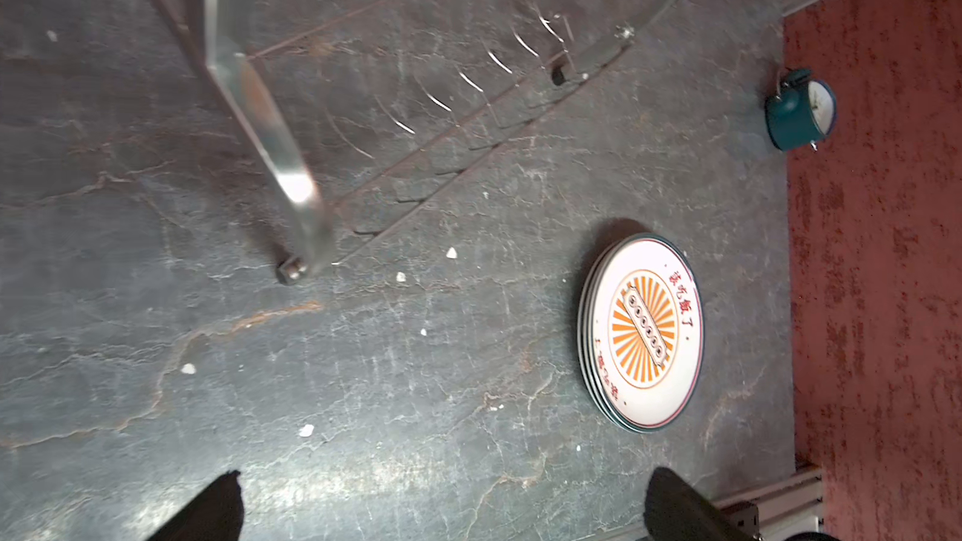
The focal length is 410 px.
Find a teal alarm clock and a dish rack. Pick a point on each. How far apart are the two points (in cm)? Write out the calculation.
Teal alarm clock: at (801, 105), depth ~ 56.8 cm
Dish rack: at (422, 19), depth ~ 33.2 cm
Difference across the image ~ 51.6 cm
Depth difference = 56.8 - 33.2 = 23.6 cm
Total distance = sqrt(difference across the image**2 + depth difference**2) = sqrt(51.6**2 + 23.6**2) = 56.7 cm
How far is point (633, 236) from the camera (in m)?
0.397
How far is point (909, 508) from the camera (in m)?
0.548
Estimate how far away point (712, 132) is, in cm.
54.0
